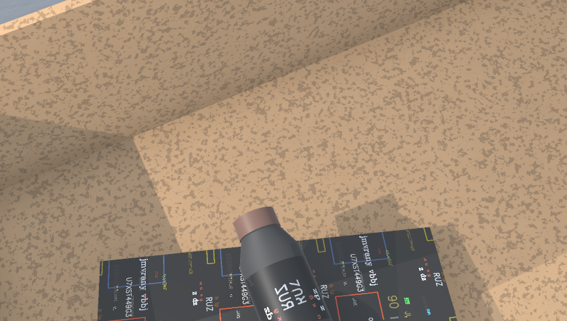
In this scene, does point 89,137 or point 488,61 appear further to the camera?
point 488,61

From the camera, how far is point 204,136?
2.224ft

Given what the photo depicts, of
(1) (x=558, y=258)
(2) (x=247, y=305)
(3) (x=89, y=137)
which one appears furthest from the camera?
(3) (x=89, y=137)

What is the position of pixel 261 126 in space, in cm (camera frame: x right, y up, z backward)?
(-1.9, 3.0, -68.0)

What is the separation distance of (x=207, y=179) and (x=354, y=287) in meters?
0.162

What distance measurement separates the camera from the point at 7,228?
0.642 m

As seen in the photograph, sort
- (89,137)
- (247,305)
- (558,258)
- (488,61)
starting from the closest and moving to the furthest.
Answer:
(247,305) → (558,258) → (89,137) → (488,61)

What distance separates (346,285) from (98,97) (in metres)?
0.241

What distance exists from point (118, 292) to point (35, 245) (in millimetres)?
106

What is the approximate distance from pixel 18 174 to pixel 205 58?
0.598ft

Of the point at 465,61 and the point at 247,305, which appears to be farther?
the point at 465,61

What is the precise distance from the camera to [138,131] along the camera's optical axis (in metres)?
0.678

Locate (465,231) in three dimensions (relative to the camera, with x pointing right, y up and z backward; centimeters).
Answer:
(14.2, -5.6, -62.0)

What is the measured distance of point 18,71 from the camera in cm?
56.1

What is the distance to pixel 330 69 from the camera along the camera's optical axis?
0.707m

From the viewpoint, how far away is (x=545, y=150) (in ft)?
2.145

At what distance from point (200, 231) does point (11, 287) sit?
0.152 meters

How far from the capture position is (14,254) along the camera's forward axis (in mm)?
630

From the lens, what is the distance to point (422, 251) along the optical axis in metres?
0.588

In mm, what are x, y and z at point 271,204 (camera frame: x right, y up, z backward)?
(-10, -35, -641)

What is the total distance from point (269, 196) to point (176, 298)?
12.4 cm

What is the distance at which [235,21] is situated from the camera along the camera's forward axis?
62.0 cm
